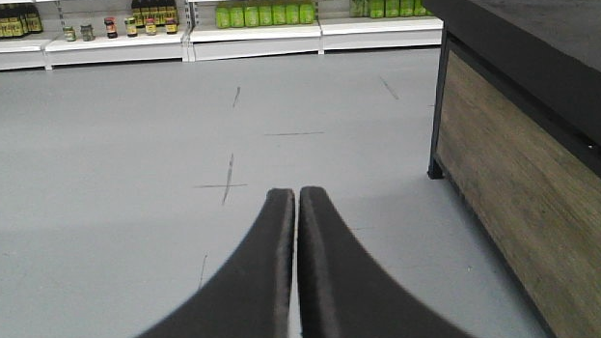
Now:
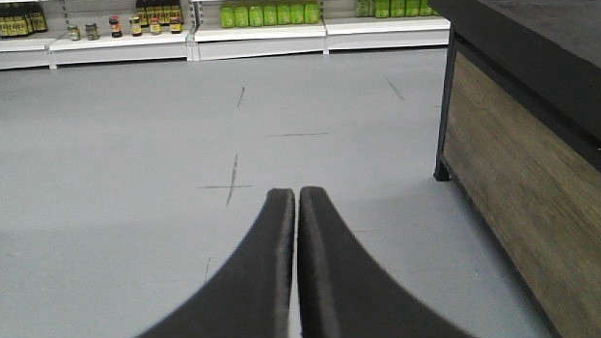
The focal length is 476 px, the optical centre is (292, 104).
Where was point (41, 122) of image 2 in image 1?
[37, 122]
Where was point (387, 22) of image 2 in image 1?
[381, 22]
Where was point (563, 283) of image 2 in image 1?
[554, 277]
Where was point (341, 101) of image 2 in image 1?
[336, 101]
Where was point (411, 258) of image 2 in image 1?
[405, 254]
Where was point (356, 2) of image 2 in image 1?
[351, 2]
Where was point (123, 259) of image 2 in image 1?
[120, 257]
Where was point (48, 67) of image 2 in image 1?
[43, 68]
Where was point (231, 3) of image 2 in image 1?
[226, 3]
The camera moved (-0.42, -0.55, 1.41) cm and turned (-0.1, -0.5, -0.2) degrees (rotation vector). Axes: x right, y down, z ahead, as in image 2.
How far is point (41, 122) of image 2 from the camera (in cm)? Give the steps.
In image 1: (37, 122)
Lens distortion: small
Without the rotation = (37, 122) rotated by (0.1, 0.5, 0.2) degrees = (42, 120)
Disparity in y = 120 − 122 = -2 px, too small to triangulate
Estimated depth ≈ 241.7 cm
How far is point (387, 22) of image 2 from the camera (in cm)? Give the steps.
In image 1: (381, 22)
Lens distortion: small
Without the rotation = (381, 22) rotated by (0.1, 0.5, 0.2) degrees = (386, 21)
Disparity in x = 386 − 387 = -1 px, too small to triangulate
Estimated depth ≈ 333.4 cm
